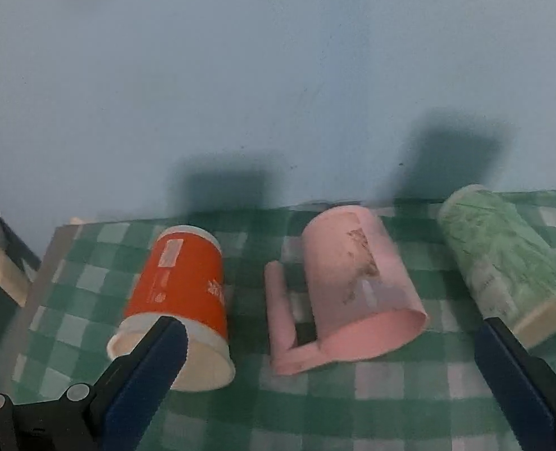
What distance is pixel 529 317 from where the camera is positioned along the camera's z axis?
0.543 feet

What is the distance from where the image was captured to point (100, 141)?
29.5 cm

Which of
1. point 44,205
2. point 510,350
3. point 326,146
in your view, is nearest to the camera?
point 510,350

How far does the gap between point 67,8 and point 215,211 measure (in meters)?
0.246

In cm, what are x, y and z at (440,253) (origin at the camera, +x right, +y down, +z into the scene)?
(14.6, 2.7, 28.8)

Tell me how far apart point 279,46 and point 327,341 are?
0.668 feet

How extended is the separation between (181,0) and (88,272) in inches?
10.70

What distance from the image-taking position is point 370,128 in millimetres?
275

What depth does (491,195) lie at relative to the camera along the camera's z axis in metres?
0.245

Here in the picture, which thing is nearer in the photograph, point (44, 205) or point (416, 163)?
point (416, 163)

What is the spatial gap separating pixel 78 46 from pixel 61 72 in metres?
0.032

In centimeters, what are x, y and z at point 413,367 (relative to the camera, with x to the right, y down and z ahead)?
(9.7, 10.6, 22.7)

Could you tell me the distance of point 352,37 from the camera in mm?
216

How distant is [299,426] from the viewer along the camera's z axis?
0.211 m

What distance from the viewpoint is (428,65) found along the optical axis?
225 millimetres

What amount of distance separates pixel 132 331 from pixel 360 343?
157mm

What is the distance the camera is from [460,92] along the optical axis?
0.239 metres

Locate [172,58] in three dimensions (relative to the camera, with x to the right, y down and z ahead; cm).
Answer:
(-8.4, -12.6, 23.4)

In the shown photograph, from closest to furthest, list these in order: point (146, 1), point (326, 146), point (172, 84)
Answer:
point (146, 1) → point (172, 84) → point (326, 146)

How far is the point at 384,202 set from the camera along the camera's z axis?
1.099 feet

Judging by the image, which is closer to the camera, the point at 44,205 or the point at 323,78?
the point at 323,78

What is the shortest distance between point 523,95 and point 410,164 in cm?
12.7

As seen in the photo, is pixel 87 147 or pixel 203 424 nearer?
pixel 203 424
